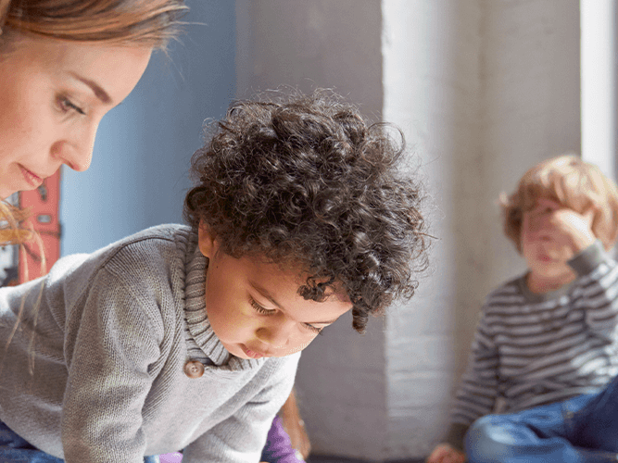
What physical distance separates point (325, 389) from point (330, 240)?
1.25m

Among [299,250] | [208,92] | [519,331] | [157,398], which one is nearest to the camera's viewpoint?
[299,250]

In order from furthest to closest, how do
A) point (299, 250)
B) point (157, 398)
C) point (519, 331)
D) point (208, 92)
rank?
point (519, 331), point (208, 92), point (157, 398), point (299, 250)

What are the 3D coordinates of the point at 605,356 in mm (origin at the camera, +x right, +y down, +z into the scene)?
(648, 276, 1888)

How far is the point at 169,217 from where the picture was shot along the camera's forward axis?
1489 millimetres

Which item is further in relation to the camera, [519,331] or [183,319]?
[519,331]

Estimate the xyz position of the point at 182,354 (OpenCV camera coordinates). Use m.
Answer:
(-0.14, 0.13, 0.90)

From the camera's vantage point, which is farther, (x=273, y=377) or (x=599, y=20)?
(x=599, y=20)

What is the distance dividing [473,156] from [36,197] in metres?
1.17

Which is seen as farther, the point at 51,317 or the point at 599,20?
the point at 599,20

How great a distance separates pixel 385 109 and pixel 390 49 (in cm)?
14

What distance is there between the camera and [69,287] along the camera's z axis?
95 centimetres

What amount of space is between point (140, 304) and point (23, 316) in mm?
235

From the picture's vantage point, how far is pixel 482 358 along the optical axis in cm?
194

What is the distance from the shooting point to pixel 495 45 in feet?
6.88

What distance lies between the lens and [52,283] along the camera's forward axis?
1.00 m

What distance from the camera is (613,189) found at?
1944 mm

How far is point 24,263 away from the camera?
54.6 inches

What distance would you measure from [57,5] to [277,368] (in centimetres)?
57

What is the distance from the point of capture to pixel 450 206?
2.06 m

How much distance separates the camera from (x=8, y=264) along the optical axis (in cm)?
135

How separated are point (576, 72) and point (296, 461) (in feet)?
4.03

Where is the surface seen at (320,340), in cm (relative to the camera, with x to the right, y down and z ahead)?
(2, 26, 197)
